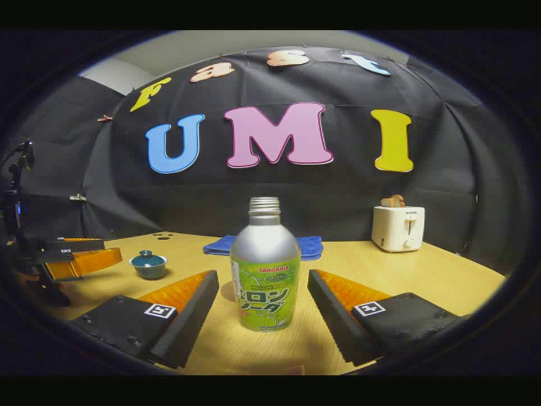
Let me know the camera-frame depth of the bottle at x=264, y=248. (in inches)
Approximately 5.8 in

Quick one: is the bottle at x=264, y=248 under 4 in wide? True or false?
True

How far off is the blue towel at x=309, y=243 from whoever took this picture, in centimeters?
Approximately 50.8 cm

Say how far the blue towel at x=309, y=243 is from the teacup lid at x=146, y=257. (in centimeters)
Approximately 45.3 cm

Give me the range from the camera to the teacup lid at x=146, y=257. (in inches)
Approximately 11.8 in

